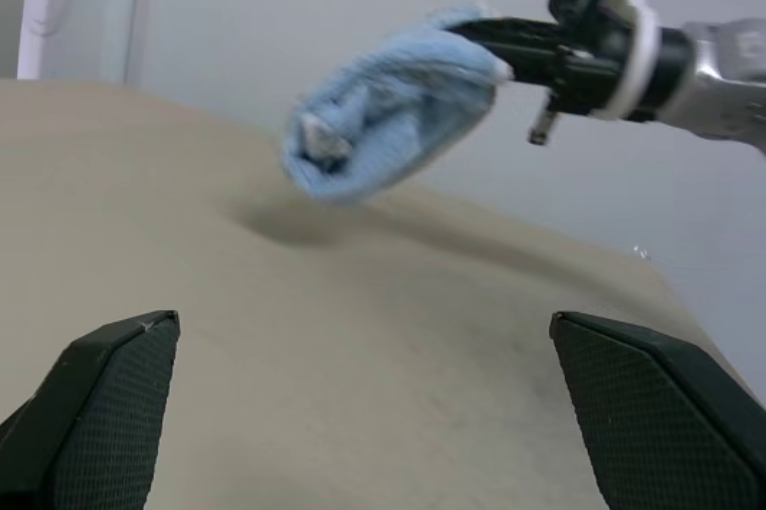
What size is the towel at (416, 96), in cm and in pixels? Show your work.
Physical size ~ 14.1 cm
Edges: (288, 174), (491, 52)
Size in pixels = sqrt((491 - 288)**2 + (174 - 52)**2) = 237 px
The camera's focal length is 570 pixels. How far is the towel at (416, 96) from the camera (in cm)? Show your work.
Distance = focal length * physical size / size in pixels = 570 * 14.1 / 237 = 33.9 cm
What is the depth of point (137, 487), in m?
0.081
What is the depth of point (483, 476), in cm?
20.8
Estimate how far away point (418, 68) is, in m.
0.311
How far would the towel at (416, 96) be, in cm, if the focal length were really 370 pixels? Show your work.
Distance = focal length * physical size / size in pixels = 370 * 14.1 / 237 = 22.0 cm
